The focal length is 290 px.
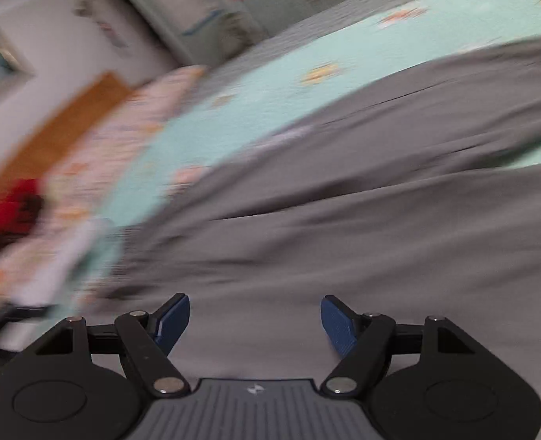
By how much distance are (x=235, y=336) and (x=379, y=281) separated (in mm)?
114

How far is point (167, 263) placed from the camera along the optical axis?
0.32 metres

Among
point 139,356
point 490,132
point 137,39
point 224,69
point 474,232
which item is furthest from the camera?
point 137,39

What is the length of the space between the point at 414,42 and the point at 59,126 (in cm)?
176.3

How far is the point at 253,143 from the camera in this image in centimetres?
47.2

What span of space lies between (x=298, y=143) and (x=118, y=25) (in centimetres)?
271.8

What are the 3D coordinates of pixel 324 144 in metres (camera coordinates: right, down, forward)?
(0.064, -0.090, 0.338)

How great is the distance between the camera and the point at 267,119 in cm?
51.4

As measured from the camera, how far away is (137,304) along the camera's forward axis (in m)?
0.31

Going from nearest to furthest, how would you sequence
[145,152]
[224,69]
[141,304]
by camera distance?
[141,304]
[145,152]
[224,69]

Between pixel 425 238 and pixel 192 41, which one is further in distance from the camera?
pixel 192 41

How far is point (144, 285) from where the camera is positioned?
0.32 metres

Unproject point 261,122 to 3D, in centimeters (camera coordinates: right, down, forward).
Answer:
(-1.5, -17.8, 51.8)

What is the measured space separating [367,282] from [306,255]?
0.06m

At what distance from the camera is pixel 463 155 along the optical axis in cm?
20.4

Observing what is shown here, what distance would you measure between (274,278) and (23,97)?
2.00 m

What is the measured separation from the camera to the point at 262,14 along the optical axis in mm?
1982

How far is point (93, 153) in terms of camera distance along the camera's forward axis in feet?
3.50

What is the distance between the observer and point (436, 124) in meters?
0.25

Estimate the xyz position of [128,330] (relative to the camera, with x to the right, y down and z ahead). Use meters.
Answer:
(-0.043, 0.034, 0.078)

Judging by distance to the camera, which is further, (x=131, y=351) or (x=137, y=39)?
(x=137, y=39)

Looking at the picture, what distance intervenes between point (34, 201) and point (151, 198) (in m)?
0.71

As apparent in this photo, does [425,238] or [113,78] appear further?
[113,78]
